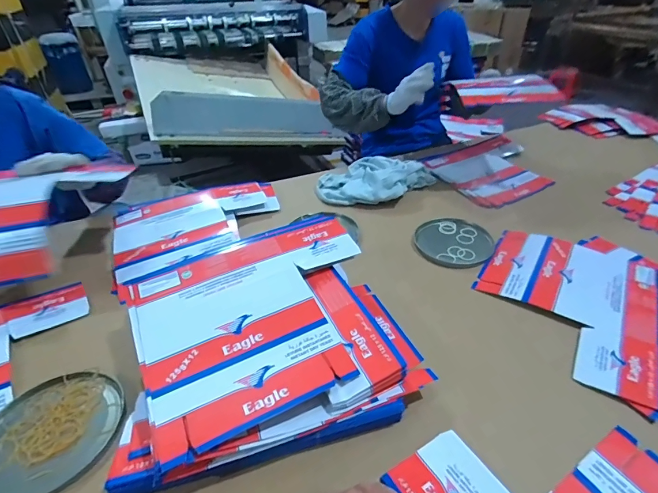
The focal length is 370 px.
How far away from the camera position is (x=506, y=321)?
0.66 m

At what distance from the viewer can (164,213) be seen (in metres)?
0.87

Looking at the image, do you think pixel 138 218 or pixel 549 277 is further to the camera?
pixel 138 218

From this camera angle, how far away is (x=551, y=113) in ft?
4.62

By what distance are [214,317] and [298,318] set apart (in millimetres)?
117

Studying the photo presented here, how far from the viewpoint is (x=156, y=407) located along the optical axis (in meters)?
0.44

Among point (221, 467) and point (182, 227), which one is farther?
point (182, 227)

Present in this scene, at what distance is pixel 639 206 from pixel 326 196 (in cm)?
74.5

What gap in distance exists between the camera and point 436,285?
746 mm

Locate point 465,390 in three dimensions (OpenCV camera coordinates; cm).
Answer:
(27.4, 28.9, 72.8)

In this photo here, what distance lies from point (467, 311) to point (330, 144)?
65.35 inches

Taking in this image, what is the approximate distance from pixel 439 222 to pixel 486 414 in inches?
16.32

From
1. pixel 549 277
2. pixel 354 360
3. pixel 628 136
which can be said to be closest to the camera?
pixel 354 360

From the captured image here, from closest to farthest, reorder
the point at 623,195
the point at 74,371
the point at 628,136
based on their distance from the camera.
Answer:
the point at 74,371
the point at 623,195
the point at 628,136

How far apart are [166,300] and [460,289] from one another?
51.9 centimetres

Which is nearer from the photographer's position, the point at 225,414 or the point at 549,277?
the point at 225,414

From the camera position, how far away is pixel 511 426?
68.0 centimetres

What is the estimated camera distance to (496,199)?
2.982 ft

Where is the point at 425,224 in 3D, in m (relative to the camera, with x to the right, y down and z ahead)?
(0.225, -0.050, 0.842)

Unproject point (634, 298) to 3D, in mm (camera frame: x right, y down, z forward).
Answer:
(525, 89, 611)

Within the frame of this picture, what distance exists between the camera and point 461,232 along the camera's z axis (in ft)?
2.65

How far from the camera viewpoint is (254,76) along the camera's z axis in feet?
8.39

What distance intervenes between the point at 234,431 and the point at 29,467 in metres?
0.26
